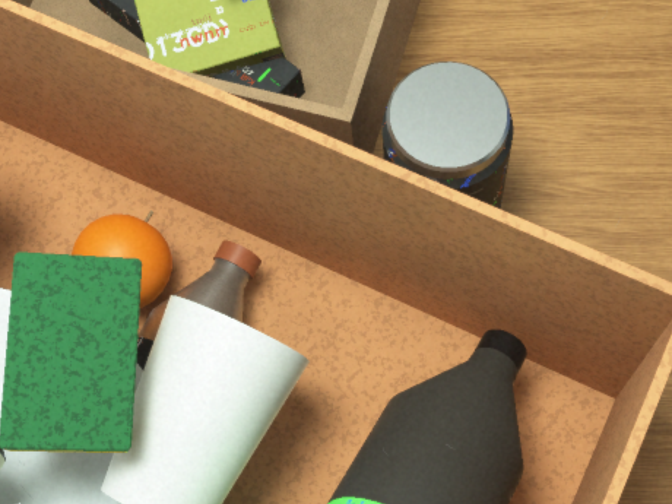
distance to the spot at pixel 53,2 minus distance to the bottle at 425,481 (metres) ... 0.294
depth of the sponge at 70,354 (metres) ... 0.608
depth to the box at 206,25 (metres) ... 0.816
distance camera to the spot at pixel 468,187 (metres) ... 0.696
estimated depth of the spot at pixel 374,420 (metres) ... 0.773
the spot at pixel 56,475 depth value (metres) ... 0.695
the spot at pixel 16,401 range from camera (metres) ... 0.599
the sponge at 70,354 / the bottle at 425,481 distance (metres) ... 0.197
